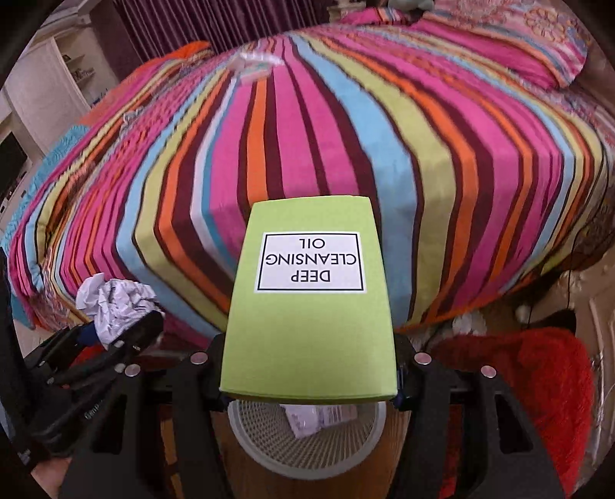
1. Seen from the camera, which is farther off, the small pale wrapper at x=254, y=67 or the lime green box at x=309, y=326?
The small pale wrapper
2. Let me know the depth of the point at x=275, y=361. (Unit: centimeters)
6.5 centimeters
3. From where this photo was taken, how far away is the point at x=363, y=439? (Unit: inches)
11.8 inches
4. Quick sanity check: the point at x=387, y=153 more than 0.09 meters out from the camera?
Yes
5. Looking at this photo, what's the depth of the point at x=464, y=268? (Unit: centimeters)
21.6 centimeters
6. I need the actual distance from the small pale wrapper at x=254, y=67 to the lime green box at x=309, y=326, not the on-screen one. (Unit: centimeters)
42.7 centimeters
